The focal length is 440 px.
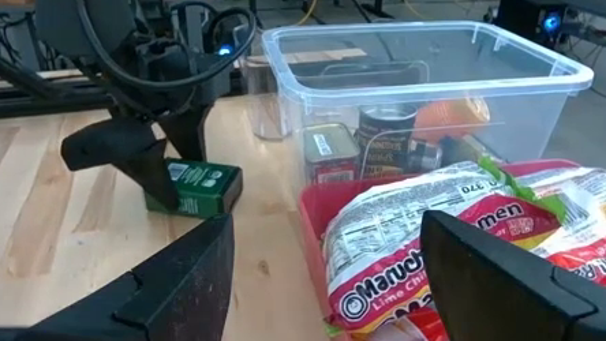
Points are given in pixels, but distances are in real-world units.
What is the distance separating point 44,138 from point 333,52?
385 millimetres

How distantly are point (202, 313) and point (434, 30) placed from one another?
463 millimetres

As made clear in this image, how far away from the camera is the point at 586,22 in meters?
3.248

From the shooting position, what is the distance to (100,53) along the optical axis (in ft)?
0.982

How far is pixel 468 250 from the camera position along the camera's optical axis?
0.090m

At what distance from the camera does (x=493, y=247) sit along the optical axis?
0.289ft

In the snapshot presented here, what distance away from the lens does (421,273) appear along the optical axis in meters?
0.232

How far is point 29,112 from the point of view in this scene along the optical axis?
2.010 feet

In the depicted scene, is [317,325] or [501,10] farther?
[501,10]

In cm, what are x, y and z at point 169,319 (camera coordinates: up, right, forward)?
(-2.2, -2.0, 6.6)

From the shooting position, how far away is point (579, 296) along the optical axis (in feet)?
0.224

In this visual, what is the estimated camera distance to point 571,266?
0.819 feet

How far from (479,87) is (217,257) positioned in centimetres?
29.6

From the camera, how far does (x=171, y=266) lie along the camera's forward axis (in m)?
0.076

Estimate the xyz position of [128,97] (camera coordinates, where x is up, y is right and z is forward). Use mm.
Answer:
(58, -139, 351)

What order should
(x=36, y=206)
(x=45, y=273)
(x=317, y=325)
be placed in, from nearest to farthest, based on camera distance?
1. (x=317, y=325)
2. (x=45, y=273)
3. (x=36, y=206)

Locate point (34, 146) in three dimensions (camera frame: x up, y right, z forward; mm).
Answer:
(30, -331, 541)

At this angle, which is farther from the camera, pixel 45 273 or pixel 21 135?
pixel 21 135

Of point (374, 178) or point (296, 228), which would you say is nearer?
point (374, 178)

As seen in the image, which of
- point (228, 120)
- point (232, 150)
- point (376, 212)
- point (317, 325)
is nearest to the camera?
point (376, 212)

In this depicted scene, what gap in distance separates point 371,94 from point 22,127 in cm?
50.4

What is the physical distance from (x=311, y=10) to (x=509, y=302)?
439.4 centimetres

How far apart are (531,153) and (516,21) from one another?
10.375ft
